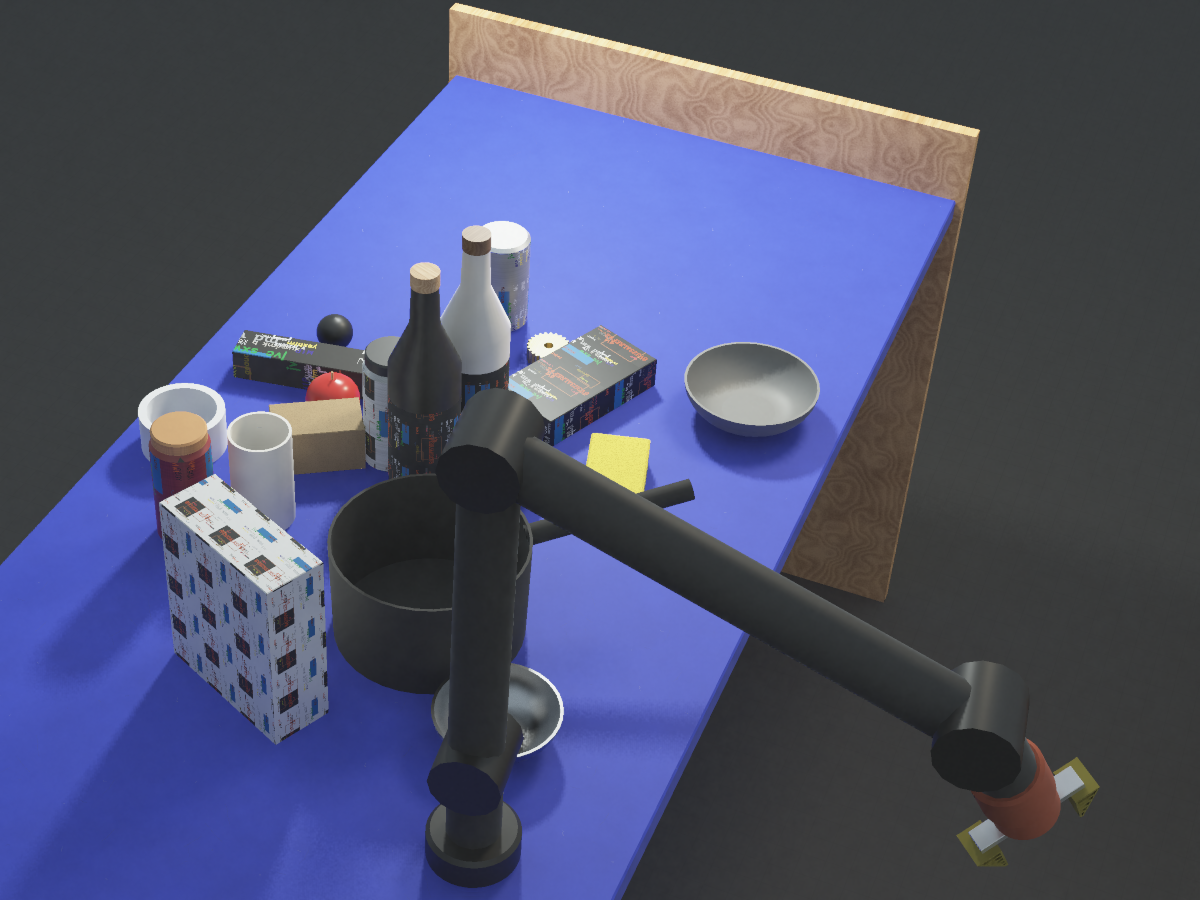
The direct distance between the surface at (102, 628) and the ball located at (334, 330) works out to 0.5 metres.
Depth comparison of the box located at (325, 434) and the surface at (926, 325): the farther is the surface at (926, 325).
Looking at the ball located at (334, 330) and the surface at (445, 771), the one further back is the ball located at (334, 330).
